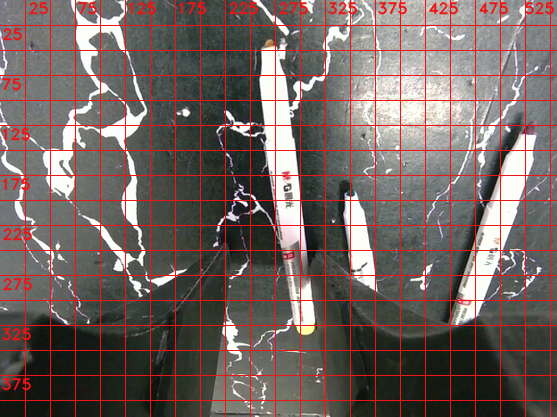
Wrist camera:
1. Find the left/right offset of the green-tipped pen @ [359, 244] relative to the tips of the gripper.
I need to move sideways to line up with the green-tipped pen @ [359, 244], and the move is 3.6 centimetres right.
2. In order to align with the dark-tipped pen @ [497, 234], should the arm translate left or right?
For alignment with the dark-tipped pen @ [497, 234], the direction of travel is right.
